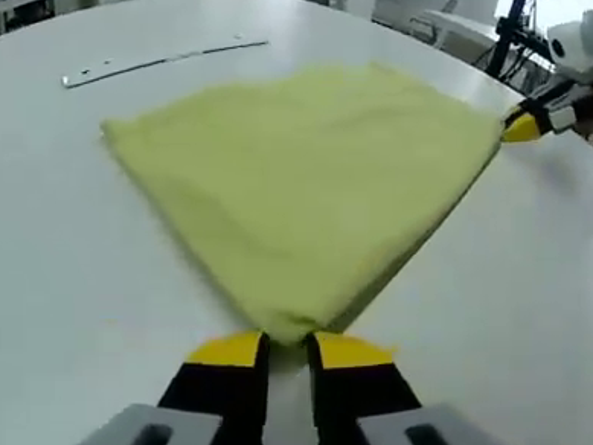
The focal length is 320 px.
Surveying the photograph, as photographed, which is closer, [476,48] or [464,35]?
[464,35]

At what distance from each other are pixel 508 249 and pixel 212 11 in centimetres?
67.2

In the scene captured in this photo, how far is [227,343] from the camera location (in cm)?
10.6

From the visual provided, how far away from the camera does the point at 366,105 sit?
0.964 ft

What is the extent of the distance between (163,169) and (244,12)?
555 millimetres

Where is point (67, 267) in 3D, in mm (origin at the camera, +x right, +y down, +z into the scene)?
(-114, 25, 131)

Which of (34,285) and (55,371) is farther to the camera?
(34,285)

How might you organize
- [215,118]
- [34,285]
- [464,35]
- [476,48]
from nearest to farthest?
1. [34,285]
2. [215,118]
3. [464,35]
4. [476,48]

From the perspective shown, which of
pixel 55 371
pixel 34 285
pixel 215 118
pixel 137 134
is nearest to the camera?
pixel 55 371

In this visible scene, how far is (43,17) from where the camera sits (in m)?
2.56

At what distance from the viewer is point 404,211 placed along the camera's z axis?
0.20 metres

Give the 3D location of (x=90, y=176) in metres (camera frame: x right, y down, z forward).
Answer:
(-0.133, -0.028, 0.176)

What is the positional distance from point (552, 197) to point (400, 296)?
24.3 centimetres

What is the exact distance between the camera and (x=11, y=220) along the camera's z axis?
13.9 cm

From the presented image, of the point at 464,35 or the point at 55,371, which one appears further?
the point at 464,35

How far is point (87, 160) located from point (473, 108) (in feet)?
1.45

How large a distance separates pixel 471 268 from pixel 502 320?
38 millimetres

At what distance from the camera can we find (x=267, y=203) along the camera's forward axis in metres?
0.18

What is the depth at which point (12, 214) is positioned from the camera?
142 millimetres

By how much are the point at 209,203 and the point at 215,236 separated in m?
0.02

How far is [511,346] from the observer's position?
13.8 centimetres

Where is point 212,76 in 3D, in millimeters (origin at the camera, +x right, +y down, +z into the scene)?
(-87, -151, 302)

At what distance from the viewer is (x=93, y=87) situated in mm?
261
